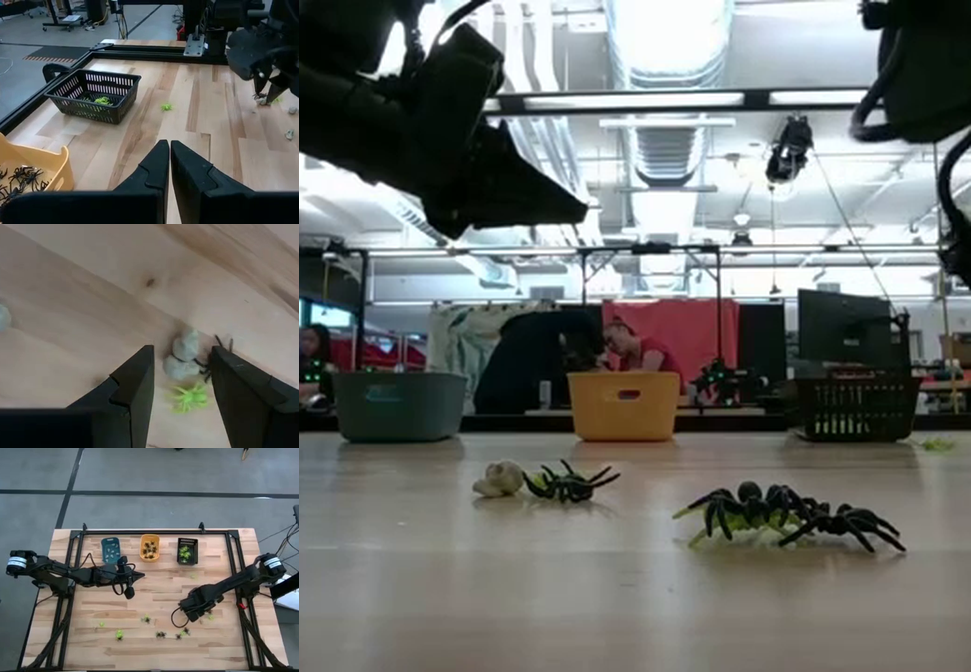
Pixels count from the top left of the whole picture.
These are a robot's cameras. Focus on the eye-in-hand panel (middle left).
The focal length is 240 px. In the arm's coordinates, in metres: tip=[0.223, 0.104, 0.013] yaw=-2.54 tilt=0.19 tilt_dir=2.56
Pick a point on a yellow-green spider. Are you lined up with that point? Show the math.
Yellow-green spider: pixel (188, 398)
Going straight down, the gripper lands at: (183, 335)
Error right in the picture ~ 0.004 m
Error up in the picture ~ -0.045 m
Picture right, in the arm's axes = (cos(yaw), sin(yaw)) = (cos(-2.54), sin(-2.54)) = (-0.824, -0.566)
Picture up, in the arm's axes = (-sin(yaw), cos(yaw)) = (0.566, -0.824)
Move = error right * picture right + error up * picture up = 0.004 * (-0.824, -0.566) + (-0.045) * (0.566, -0.824) = (-0.029, 0.035) m
New position = tip + move = (0.223, 0.104) + (-0.029, 0.035) = (0.194, 0.139) m
Length of the move = sqrt((-0.029)**2 + 0.035**2) = 0.045 m
Lined up (within 0.02 m)? 0.045 >= 0.02, so no
